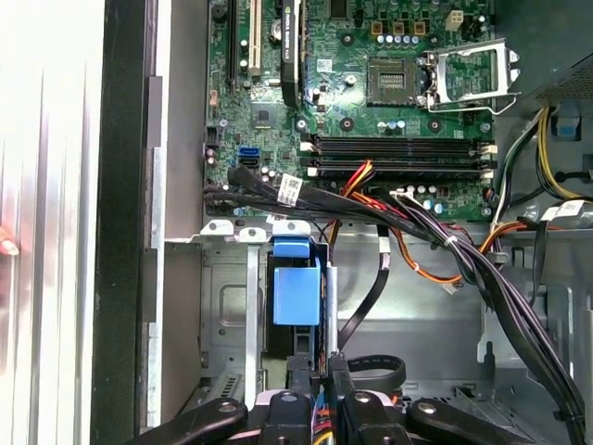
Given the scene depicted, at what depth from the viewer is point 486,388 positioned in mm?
313

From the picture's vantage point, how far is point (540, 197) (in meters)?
0.317

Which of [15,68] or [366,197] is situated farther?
[15,68]

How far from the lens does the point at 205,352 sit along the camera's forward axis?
316 mm

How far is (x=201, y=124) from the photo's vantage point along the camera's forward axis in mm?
302

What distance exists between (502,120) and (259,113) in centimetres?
21.3

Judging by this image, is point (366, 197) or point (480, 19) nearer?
point (366, 197)

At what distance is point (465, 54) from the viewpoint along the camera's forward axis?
30.7cm

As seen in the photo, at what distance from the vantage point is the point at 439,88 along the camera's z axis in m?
0.307

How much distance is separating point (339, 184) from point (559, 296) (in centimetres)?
17.0

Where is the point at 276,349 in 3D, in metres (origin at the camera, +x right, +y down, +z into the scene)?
(-0.008, 0.057, 0.172)

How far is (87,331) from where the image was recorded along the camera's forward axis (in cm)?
32.4

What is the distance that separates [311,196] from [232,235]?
8.4 centimetres

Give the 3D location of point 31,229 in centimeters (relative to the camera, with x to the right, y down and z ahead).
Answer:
(-23.8, 0.3, 33.0)

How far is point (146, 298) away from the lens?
0.157 m

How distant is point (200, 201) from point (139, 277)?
0.156 m

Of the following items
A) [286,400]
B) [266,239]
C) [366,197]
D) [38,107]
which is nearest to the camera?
[286,400]
